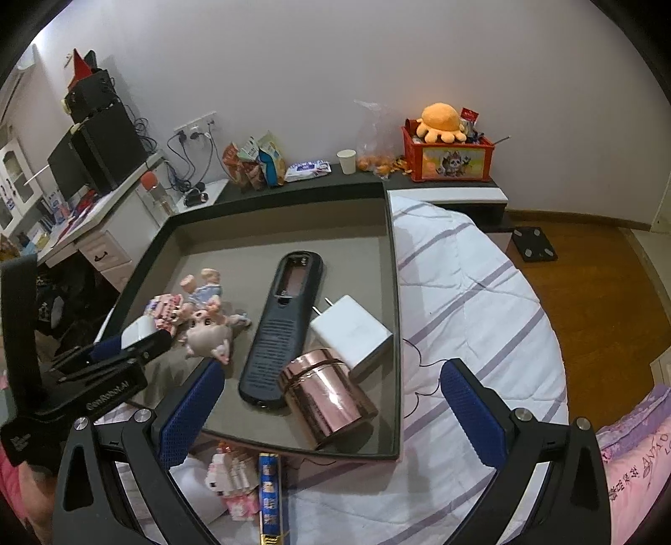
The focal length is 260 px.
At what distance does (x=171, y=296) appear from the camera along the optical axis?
243 millimetres

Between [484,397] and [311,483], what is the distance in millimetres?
134

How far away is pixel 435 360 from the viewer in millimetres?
178

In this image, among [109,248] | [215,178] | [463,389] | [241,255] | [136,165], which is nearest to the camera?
[463,389]

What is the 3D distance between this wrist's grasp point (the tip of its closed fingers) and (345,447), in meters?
0.08

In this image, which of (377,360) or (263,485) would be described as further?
(377,360)

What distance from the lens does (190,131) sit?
0.90 m

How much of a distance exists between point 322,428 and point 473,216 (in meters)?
0.95

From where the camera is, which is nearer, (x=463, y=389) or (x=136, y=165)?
(x=463, y=389)

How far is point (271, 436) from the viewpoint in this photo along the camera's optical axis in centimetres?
16.4

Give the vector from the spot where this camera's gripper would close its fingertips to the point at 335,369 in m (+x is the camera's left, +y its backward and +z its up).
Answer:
(-0.002, -0.019, -0.012)

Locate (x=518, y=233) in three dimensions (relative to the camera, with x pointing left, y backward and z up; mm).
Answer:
(-1035, -1127, 294)

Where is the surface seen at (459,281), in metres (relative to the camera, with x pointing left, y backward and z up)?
(-0.116, -0.215, 0.005)

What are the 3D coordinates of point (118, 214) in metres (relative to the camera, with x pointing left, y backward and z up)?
(0.857, -0.749, 0.295)

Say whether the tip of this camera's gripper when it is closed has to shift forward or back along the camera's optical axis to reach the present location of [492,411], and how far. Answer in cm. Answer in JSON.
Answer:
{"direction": "back", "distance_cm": 6.4}

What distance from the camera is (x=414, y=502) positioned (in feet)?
0.39

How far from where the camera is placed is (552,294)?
0.88m

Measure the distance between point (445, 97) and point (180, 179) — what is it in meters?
1.31

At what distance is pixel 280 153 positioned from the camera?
1020mm

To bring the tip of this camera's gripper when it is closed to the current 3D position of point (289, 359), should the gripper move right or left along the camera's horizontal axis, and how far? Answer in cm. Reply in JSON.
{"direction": "left", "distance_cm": 3.2}

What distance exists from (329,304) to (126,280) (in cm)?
118.3

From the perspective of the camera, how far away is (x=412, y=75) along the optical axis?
2.323ft

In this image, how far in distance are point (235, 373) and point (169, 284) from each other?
171mm

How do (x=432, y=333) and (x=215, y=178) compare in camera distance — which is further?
(x=215, y=178)

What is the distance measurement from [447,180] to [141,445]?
3.437ft

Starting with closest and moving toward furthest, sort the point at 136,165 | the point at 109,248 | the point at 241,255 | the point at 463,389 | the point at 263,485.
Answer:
the point at 463,389, the point at 263,485, the point at 241,255, the point at 109,248, the point at 136,165

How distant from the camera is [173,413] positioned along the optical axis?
0.07m
